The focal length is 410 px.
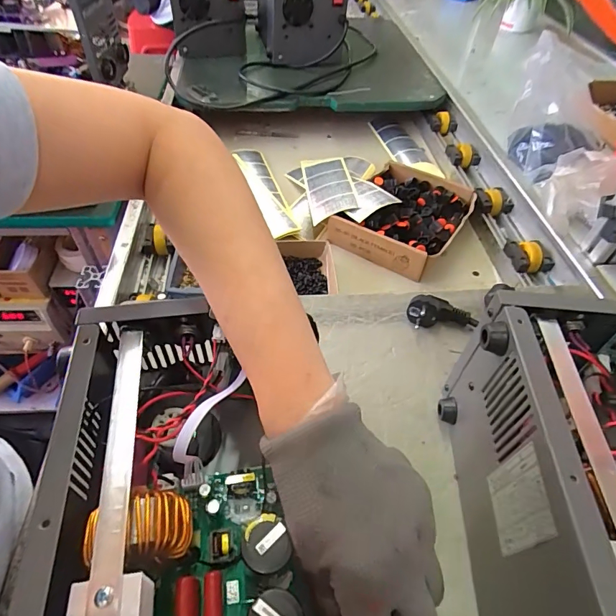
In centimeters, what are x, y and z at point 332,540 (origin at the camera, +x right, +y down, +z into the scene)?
(1.1, 11.0, 19.9)

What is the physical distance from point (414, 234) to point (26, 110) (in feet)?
1.853

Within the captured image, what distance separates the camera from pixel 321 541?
20.1 centimetres

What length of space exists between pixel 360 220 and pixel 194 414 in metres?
0.475

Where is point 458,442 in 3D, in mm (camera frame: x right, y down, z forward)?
(143, 128, 398)

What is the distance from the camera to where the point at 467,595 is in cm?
32.0

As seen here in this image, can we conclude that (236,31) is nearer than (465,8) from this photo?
Yes

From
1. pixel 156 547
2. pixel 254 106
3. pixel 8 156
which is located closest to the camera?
pixel 8 156

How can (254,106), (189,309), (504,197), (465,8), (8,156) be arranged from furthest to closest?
(465,8) > (254,106) > (504,197) > (189,309) > (8,156)

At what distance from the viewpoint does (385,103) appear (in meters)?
0.903

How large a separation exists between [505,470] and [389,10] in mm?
1708

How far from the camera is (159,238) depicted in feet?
1.969

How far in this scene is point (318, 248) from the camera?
0.640 m

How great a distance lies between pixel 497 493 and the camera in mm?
297

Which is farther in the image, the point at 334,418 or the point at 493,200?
the point at 493,200

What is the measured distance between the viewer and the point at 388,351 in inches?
18.49

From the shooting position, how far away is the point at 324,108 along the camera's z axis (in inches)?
35.32

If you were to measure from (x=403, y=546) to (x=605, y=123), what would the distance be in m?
0.948

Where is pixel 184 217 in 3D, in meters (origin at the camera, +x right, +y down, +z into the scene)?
(-0.080, -0.059, 0.265)

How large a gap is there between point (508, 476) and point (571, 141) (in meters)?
0.618

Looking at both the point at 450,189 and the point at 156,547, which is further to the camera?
the point at 450,189

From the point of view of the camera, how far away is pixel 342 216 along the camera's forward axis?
0.654 metres

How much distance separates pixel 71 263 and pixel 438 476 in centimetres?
73.9
